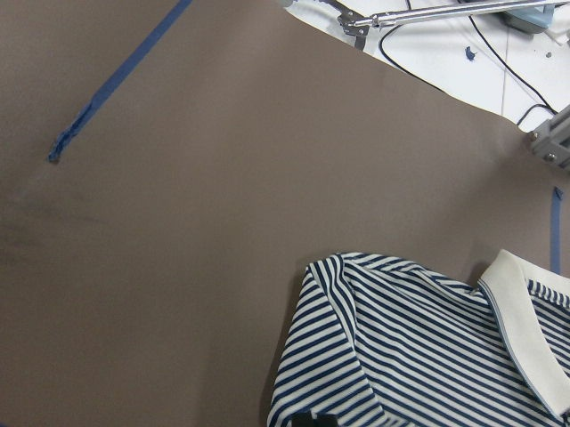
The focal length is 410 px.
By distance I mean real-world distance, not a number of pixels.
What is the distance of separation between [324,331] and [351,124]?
193 mm

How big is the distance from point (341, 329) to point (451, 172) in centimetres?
19.9

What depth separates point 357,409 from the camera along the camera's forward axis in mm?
241

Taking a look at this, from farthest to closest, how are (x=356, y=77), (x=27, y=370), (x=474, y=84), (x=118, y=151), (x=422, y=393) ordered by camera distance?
1. (x=474, y=84)
2. (x=356, y=77)
3. (x=118, y=151)
4. (x=422, y=393)
5. (x=27, y=370)

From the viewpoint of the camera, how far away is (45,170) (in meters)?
0.28

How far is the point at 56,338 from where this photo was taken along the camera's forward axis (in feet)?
0.76

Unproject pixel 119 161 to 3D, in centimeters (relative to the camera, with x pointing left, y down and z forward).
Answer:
(11.7, -3.9, 29.3)

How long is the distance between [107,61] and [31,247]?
164 mm

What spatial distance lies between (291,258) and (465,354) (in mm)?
140

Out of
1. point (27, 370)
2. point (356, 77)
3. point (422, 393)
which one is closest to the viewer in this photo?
point (27, 370)

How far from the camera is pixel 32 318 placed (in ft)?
0.77

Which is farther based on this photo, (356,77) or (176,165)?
(356,77)

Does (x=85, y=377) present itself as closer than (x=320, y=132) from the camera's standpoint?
Yes

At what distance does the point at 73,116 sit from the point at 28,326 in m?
0.15

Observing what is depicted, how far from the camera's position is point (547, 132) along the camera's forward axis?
0.40m

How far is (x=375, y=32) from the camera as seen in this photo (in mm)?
619

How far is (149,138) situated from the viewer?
1.012ft

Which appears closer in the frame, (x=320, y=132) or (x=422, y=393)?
(x=422, y=393)

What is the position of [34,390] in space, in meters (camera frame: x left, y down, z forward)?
(0.133, 0.093, 0.218)

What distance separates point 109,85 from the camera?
320mm

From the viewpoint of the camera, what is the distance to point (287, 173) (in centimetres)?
32.9

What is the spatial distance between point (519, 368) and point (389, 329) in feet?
0.33

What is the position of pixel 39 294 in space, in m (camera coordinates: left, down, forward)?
(0.143, 0.046, 0.240)
